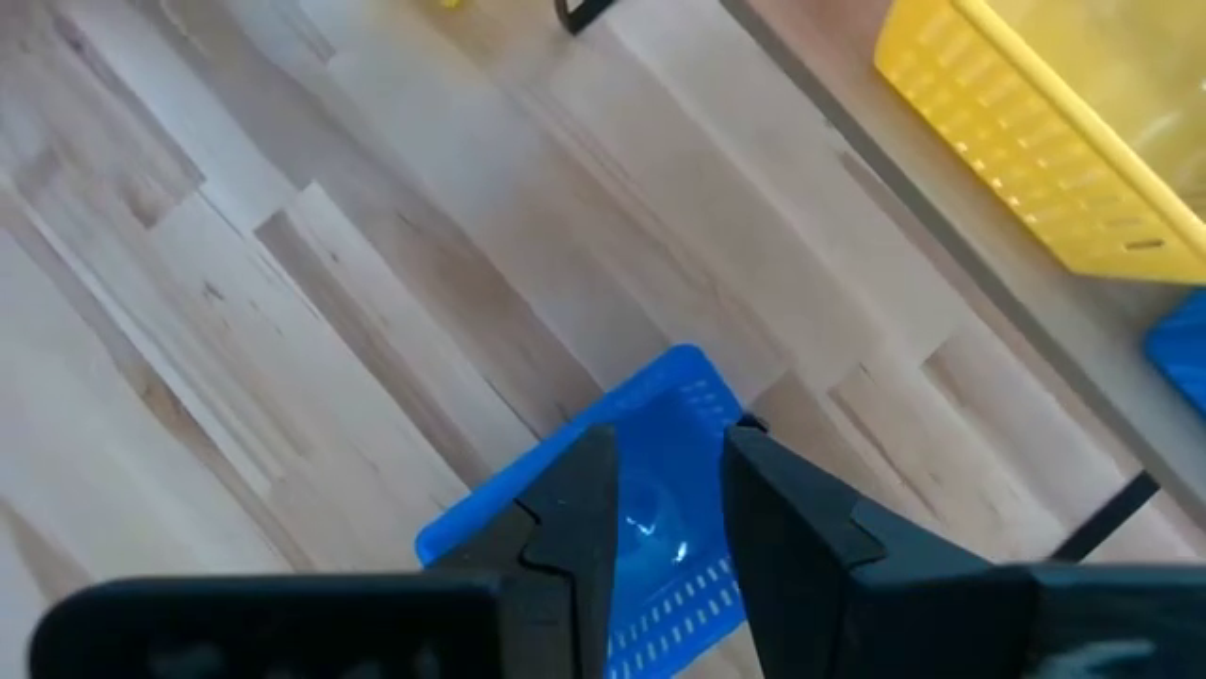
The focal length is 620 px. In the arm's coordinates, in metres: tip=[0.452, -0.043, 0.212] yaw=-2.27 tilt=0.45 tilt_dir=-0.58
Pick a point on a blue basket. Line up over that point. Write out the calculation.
Blue basket: pixel (671, 408)
Spot straight below the gripper: (653, 416)
Gap right in the image ≈ 0.010 m
Gap up in the image ≈ 0.004 m
Image right, in the arm's axes = (cos(yaw), sin(yaw)) = (cos(-2.27), sin(-2.27)) = (-0.644, -0.765)
Image up, in the arm's axes = (-sin(yaw), cos(yaw)) = (0.765, -0.644)
Move = gap right · image right + gap up · image up = 0.010 · (-0.644, -0.765) + 0.004 · (0.765, -0.644) = (-0.003, -0.010) m
New position = tip + move = (0.452, -0.043) + (-0.003, -0.010) = (0.449, -0.053) m
Distance to move = √((-0.003)² + (-0.010)²) = 0.010 m
Already lined up (within 0.02 m)? 0.010 < 0.02, so yes
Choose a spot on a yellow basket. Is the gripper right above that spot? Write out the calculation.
Yellow basket: pixel (994, 76)
Spot straight below the gripper: (653, 416)
Gap right in the image ≈ 0.077 m
Gap up in the image ≈ 0.083 m
Image right, in the arm's axes = (cos(yaw), sin(yaw)) = (cos(-2.27), sin(-2.27)) = (-0.644, -0.765)
Image up, in the arm's axes = (-sin(yaw), cos(yaw)) = (0.765, -0.644)
Move = gap right · image right + gap up · image up = 0.077 · (-0.644, -0.765) + 0.083 · (0.765, -0.644) = (0.014, -0.112) m
New position = tip + move = (0.452, -0.043) + (0.014, -0.112) = (0.466, -0.155) m
Distance to move = √(0.014² + (-0.112)²) = 0.113 m
Lined up (within 0.02 m)? 0.113 ≥ 0.02, so no
